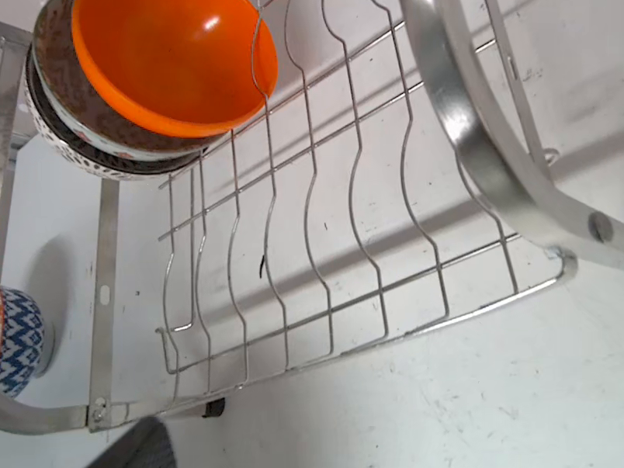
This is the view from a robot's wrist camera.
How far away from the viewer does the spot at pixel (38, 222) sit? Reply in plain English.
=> Seen from the camera, the spot at pixel (38, 222) lies at a depth of 0.719m.
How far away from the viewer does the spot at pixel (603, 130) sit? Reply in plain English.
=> Seen from the camera, the spot at pixel (603, 130) lies at a depth of 0.223m.
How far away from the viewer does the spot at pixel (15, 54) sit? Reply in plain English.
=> Seen from the camera, the spot at pixel (15, 54) lies at a depth of 0.382m.
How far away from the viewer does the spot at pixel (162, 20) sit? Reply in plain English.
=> Seen from the camera, the spot at pixel (162, 20) lies at a depth of 0.338m.
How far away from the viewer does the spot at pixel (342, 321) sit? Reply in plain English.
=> Seen from the camera, the spot at pixel (342, 321) lies at a depth of 0.335m.
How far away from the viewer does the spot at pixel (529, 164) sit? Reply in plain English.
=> Seen from the camera, the spot at pixel (529, 164) lies at a depth of 0.126m.
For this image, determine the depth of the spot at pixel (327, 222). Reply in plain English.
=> The spot at pixel (327, 222) sits 0.354m from the camera.
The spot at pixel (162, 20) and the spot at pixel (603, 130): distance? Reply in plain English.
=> Measured in 3D, the distance from the spot at pixel (162, 20) to the spot at pixel (603, 130) is 0.269m.
